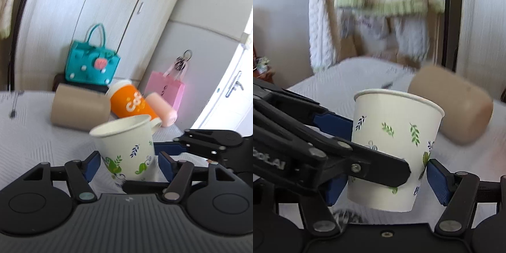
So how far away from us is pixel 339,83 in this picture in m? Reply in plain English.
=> Pixel 339,83 sits about 0.41 m away.
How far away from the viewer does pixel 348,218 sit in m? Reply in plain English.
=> The camera is 0.20 m from pixel 348,218.
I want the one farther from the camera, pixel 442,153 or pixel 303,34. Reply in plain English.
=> pixel 303,34
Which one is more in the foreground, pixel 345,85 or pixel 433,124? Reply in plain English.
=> Should be pixel 433,124.
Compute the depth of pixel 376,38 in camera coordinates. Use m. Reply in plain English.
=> The depth is 1.32 m.
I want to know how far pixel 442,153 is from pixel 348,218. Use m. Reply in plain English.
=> Straight line: 0.14 m.
